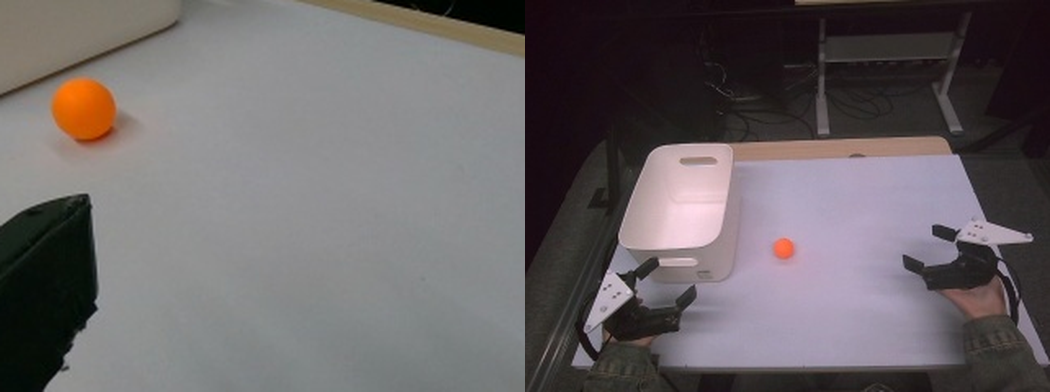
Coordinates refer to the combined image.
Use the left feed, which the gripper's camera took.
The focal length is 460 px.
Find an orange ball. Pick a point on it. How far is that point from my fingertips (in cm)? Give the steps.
Where the fingertips would meet: at (303, 203), depth ≈ 11.2 cm
Orange ball: at (83, 108), depth ≈ 29.1 cm
Forward = object depth − fingertip depth = 29.1 − 11.2 = 17.9 cm
Right of the fingertips ≈ -12.6 cm
Down from the fingertips ≈ -5.0 cm
Straight-line distance = √(forward² + right² + down²) = √(17.9² + (-12.6)² + (-5.0)²) = 22.5 cm
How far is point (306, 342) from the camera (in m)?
0.185
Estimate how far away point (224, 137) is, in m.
0.303
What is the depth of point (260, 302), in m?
0.202
